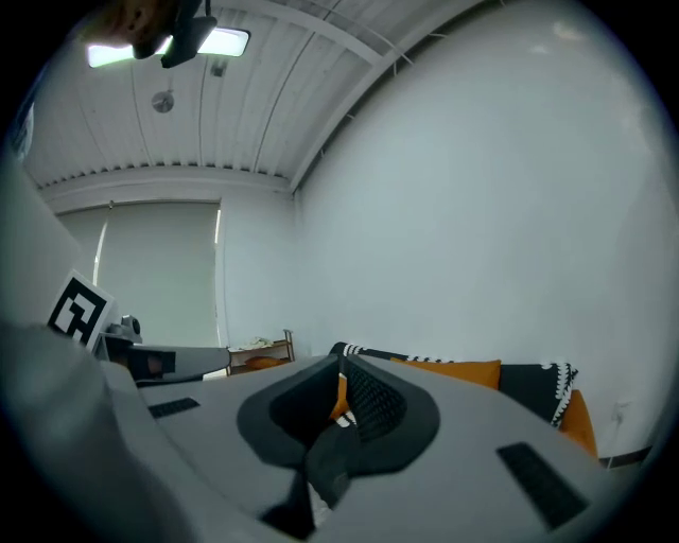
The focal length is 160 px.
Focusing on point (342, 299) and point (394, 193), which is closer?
point (394, 193)

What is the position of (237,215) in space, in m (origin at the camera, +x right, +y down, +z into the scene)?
(-1.334, -0.719, 1.771)

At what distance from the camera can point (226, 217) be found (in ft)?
5.560

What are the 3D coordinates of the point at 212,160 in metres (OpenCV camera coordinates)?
(-1.669, -1.443, 1.483)

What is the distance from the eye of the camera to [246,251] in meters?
1.759

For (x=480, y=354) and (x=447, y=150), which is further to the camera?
(x=447, y=150)

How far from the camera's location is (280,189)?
2.107 meters

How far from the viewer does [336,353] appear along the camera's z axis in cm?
131.0

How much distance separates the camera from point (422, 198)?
78.2 cm

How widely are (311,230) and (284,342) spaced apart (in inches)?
51.52

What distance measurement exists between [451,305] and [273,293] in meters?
1.779

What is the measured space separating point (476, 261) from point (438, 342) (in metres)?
0.430

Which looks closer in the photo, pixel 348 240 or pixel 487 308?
pixel 487 308

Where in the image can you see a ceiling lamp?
(225,41)

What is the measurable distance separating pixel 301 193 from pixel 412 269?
197.9cm

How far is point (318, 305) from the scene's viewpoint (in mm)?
1682

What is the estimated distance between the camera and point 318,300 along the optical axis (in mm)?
1683

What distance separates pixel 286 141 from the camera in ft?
5.135
